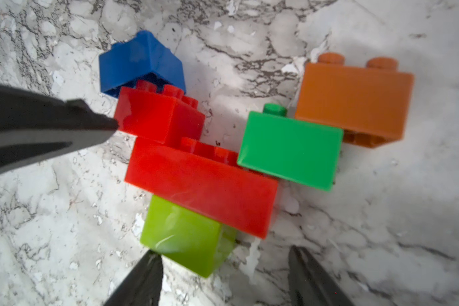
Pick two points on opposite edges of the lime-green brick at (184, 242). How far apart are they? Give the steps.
Physical size ≈ 2.1 cm
Endpoints: (176, 262), (197, 213)
Size in the image = √((197 − 176)² + (262 − 213)²) = 53 px
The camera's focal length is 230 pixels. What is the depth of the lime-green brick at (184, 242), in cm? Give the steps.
Distance = focal length × physical size / size in the image = 230 × 2.1 / 53 = 9.1 cm
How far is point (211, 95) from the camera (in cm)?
12.4
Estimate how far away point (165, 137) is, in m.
0.093
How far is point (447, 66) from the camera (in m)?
0.090
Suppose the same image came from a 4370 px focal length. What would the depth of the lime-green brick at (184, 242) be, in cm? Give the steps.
Distance = focal length × physical size / size in the image = 4370 × 2.1 / 53 = 173.2 cm
